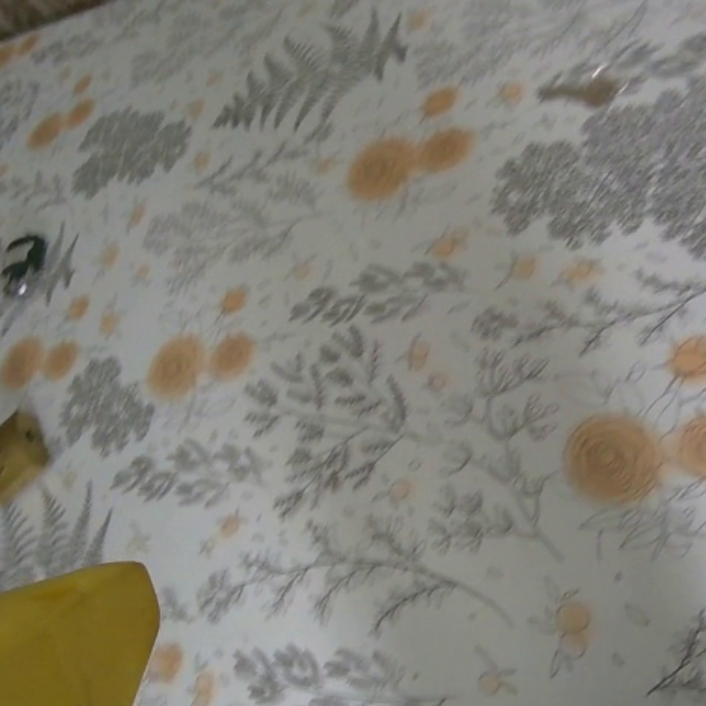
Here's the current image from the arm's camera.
Compute the distance from the fingertips to the brass padlock at (9,457).
[A] 77.6 centimeters [B] 37.4 centimeters
B
